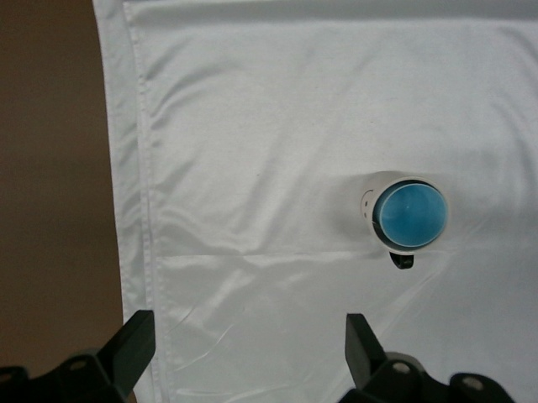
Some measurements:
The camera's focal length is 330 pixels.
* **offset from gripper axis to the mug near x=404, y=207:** 16.2 cm to the right, 4.1 cm up
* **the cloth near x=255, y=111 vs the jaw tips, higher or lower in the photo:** Higher
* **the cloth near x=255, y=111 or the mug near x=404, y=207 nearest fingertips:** The mug
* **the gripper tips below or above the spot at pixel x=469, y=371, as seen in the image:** Above
